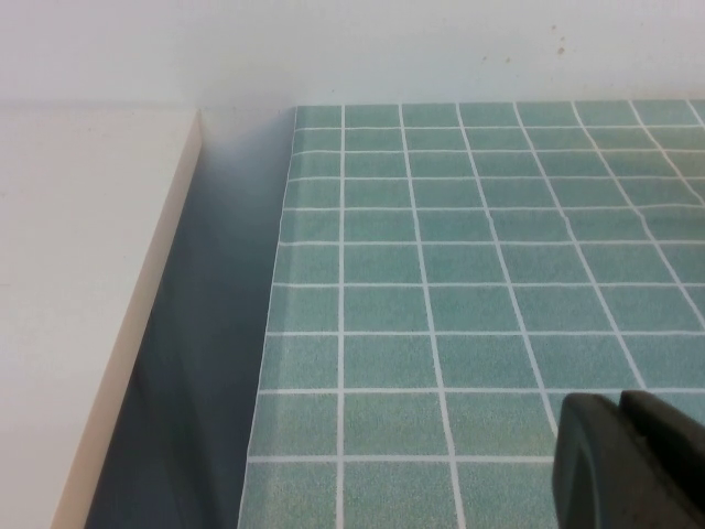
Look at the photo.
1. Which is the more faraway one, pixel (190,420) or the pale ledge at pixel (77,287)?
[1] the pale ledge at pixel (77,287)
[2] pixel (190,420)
2
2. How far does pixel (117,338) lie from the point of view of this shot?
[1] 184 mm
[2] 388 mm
2
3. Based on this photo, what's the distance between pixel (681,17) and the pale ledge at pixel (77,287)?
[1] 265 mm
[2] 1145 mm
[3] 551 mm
3
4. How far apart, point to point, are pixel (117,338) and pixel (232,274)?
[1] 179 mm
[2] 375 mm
2
